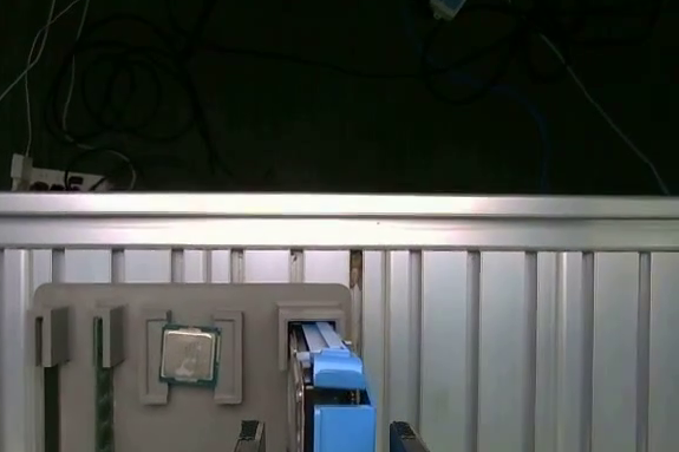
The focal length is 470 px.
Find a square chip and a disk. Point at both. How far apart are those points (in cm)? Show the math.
Square chip: pixel (189, 355), depth ≈ 29.0 cm
Disk: pixel (331, 378), depth ≈ 16.3 cm
Offset across the image ≈ 8.2 cm
Depth offset = 29.0 - 16.3 = 12.7 cm
Total distance = √(offset across the image² + depth offset²) = √(8.2² + 12.7²) = 15.1 cm
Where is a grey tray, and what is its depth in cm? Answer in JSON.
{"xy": [254, 303], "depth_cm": 30.2}
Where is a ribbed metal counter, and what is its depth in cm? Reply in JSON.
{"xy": [514, 325], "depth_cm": 31.5}
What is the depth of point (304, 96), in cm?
113.3
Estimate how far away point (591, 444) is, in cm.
31.7
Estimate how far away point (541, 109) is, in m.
1.141
